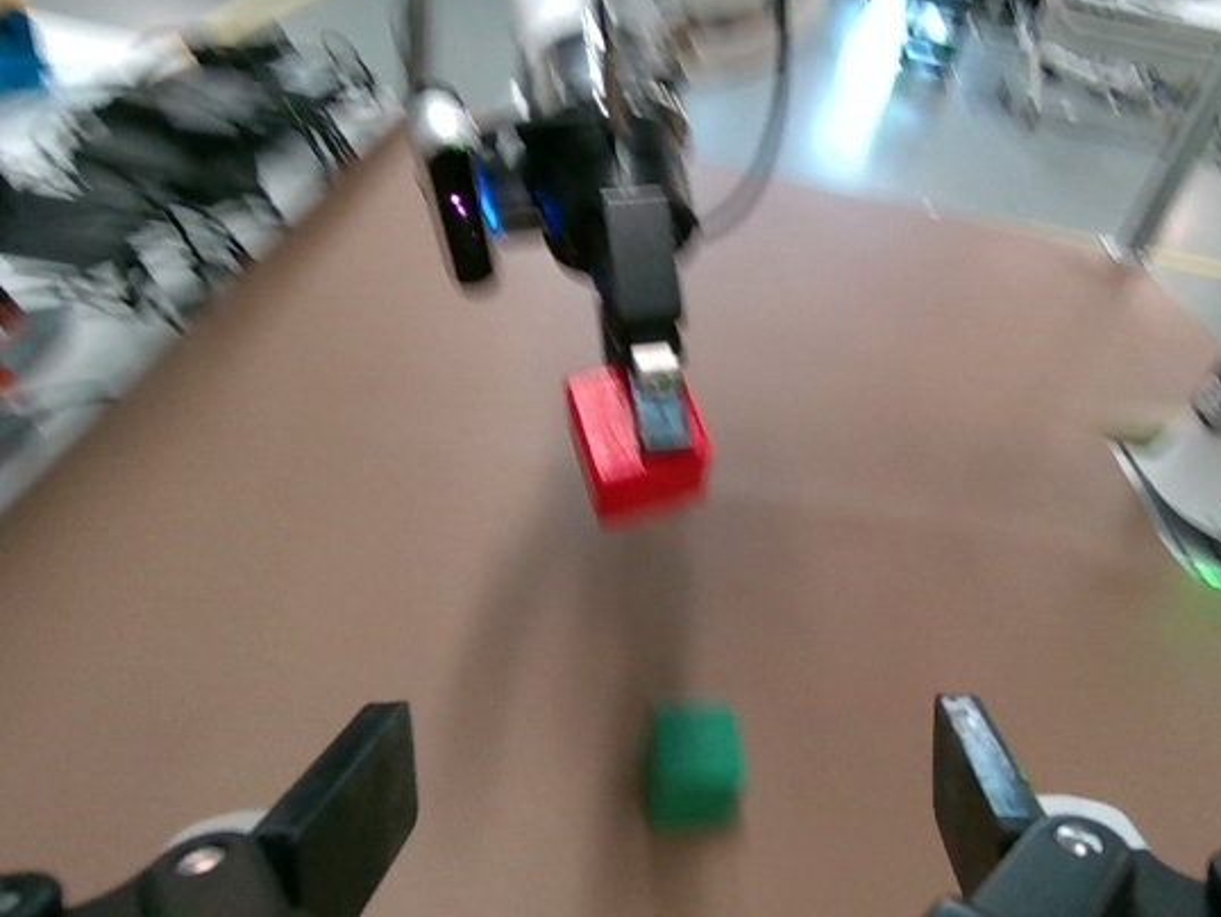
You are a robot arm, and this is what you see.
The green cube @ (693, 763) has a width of 5.6 cm.
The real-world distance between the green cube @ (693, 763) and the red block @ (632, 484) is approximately 17.6 cm.
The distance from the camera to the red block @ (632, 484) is 43.3 cm.
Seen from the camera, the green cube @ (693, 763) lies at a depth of 49.2 cm.
